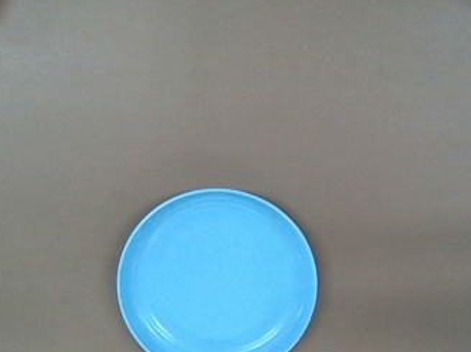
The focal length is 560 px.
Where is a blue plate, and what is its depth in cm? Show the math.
Pixel: (216, 278)
Endpoints: (118, 284), (317, 284)
Span in the image = 317 - 118 = 199 px
Actual span ≈ 20.0 cm
Depth = focal length × actual span / span in the image = 560 × 20.0 / 199 = 56.3 cm
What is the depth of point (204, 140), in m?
0.546
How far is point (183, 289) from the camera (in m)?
0.569
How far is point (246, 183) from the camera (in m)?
0.554
